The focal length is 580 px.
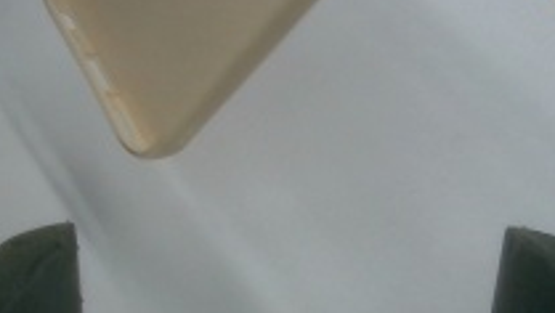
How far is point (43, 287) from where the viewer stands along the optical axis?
0.08 m

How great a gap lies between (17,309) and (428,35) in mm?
289

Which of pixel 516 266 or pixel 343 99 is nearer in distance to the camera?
pixel 516 266

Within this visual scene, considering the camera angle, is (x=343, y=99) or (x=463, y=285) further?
(x=343, y=99)

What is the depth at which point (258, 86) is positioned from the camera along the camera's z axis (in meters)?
0.28

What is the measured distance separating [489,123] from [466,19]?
0.08 m

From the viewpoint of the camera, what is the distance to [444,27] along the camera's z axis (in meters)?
0.33

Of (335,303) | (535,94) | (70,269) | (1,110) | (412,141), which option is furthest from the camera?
(535,94)

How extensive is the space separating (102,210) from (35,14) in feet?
0.39

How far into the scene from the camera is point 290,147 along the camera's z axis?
0.837ft

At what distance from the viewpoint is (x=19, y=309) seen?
0.235ft

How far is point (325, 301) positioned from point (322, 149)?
0.239 ft

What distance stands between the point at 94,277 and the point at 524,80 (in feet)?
0.78

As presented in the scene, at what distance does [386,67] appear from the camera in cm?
30.0

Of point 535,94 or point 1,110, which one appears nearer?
point 1,110

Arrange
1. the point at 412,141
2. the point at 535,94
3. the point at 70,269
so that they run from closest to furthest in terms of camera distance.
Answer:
the point at 70,269 < the point at 412,141 < the point at 535,94

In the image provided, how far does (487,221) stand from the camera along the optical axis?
0.819ft

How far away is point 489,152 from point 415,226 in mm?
62

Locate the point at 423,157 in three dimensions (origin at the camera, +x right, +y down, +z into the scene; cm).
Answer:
(6.5, 0.1, 26.6)

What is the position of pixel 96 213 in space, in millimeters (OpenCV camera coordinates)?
(-70, 22, 217)

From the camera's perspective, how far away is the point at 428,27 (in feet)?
1.07

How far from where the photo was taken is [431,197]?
0.25m

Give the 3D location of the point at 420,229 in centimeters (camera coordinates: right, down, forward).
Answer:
(5.9, 3.1, 24.0)
